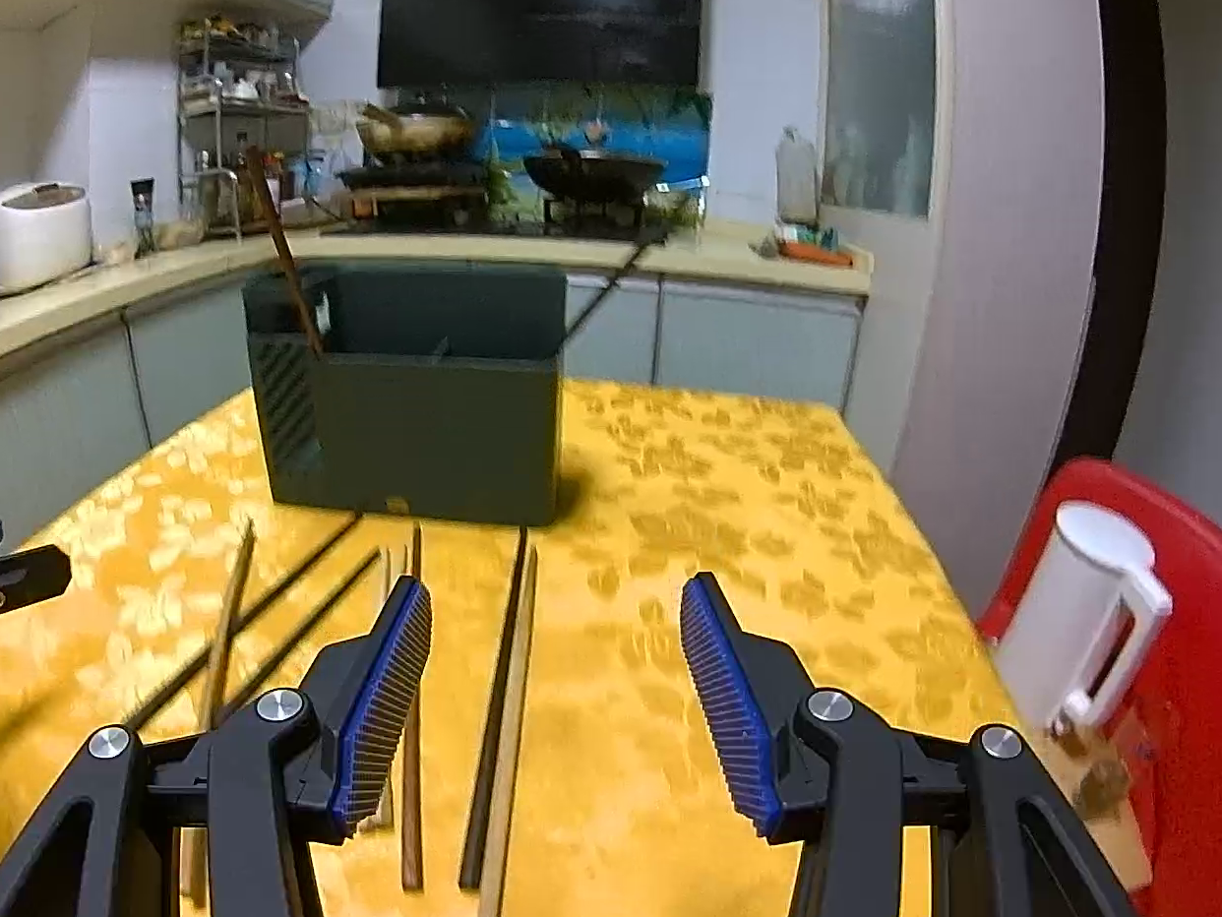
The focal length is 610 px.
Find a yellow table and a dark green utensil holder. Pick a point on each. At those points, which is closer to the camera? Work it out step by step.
Yellow table: pixel (719, 505), depth ≈ 43.9 cm
Dark green utensil holder: pixel (414, 406), depth ≈ 37.0 cm
Depths: 37.0 < 43.9
Answer: dark green utensil holder
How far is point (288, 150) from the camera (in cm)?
151.2
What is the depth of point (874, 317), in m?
0.958
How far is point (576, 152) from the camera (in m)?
1.098
